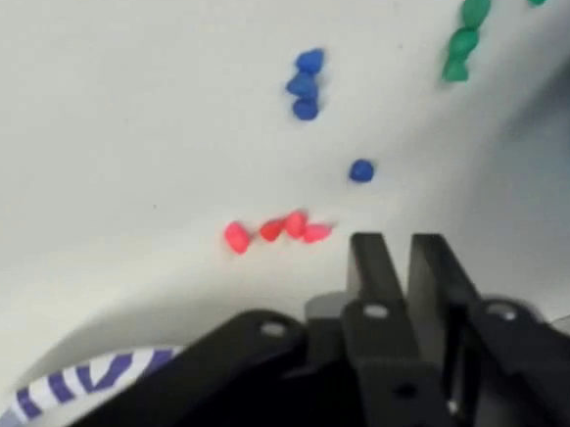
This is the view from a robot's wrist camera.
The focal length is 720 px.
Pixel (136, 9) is 0.0 cm above the tabletop.
